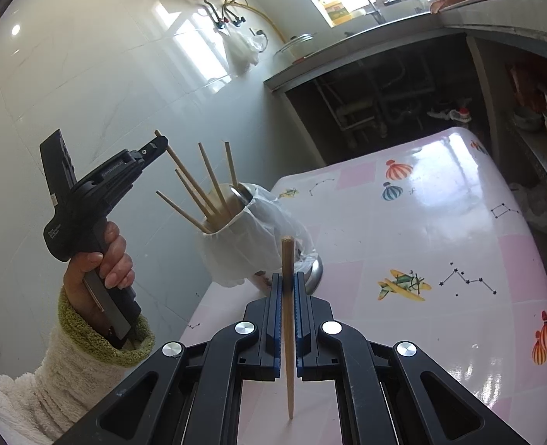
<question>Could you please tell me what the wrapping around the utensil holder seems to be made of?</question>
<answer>The wrapping seems to be made of thin, translucent plastic.</answer>
<question>Where along the depth axis is point 354,76, counting from the camera, in millimetres? Return JSON.</question>
<answer>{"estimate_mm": 1200}</answer>
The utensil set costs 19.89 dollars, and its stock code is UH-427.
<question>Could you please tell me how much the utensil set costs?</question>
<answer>19.89 dollars</answer>
<question>What is the depth value of the counter at 440,240, in millimetres? Return JSON.</question>
<answer>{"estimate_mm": 267}</answer>
<question>Is point 415,277 less than 400 mm away from where the picture was taken? Return JSON.</question>
<answer>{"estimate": true}</answer>
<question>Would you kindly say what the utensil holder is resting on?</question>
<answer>The utensil holder is on the table with the patterned surface.</answer>
<question>So how far away from us is the plastic-wrapped utensil holder at 242,240 in this picture, in millimetres? Return JSON.</question>
<answer>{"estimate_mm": 277}</answer>
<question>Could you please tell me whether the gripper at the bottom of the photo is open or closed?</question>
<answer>The gripper is closed around a thin stick.</answer>
